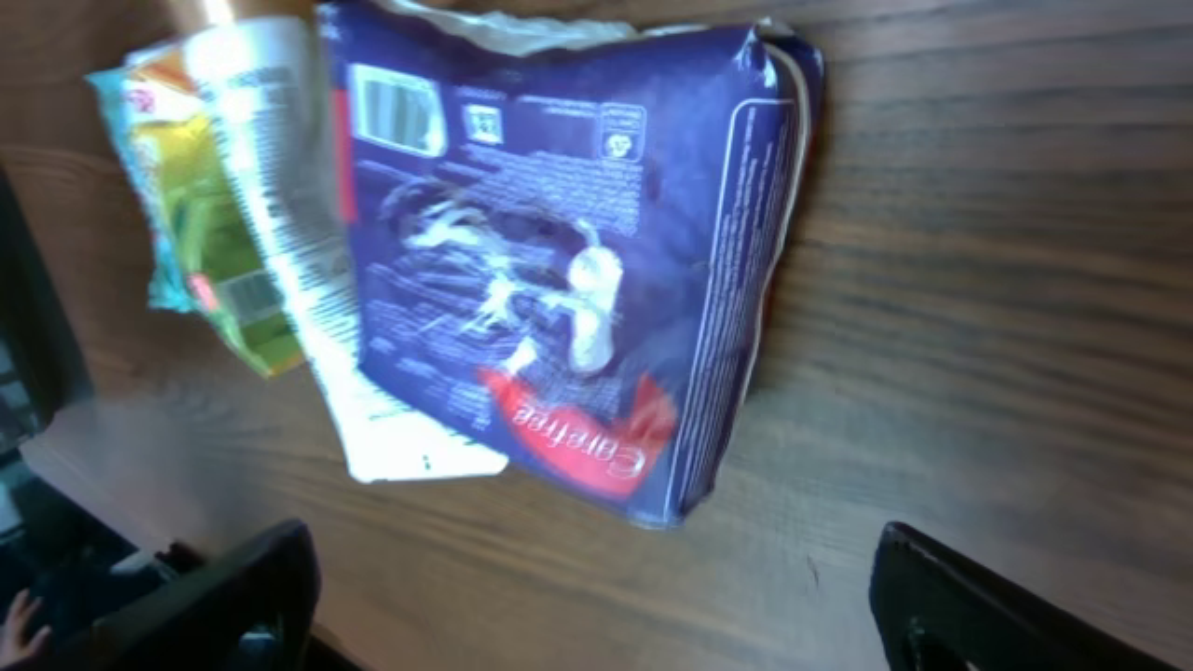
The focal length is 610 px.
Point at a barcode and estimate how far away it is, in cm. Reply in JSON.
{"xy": [396, 95], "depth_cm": 15.3}
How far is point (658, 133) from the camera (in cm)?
12.5
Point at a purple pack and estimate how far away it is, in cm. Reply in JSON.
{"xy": [569, 176], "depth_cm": 13.6}
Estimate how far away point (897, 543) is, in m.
0.09
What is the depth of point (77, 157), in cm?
39.0
